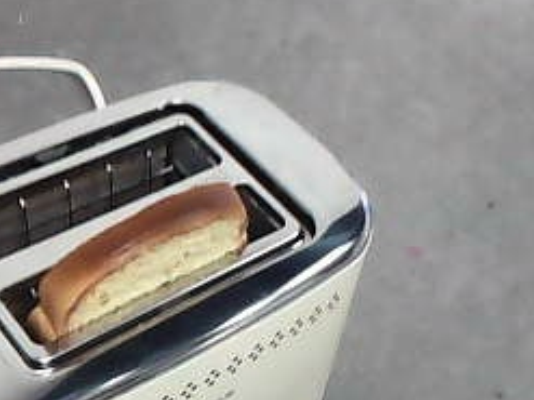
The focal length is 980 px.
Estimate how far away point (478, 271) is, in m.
0.727
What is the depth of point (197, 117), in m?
0.521
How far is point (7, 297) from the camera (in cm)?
43.2
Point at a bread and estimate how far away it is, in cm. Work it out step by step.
Pixel: (195, 228)
Endpoints: (37, 305), (244, 205)
Apparent size = √((244 − 37)² + (305 − 205)²) = 230 px
Physical size ≈ 9.9 cm
Distance from the camera = focal length × physical size / apparent size = 980 × 9.9 / 230 = 42.2 cm
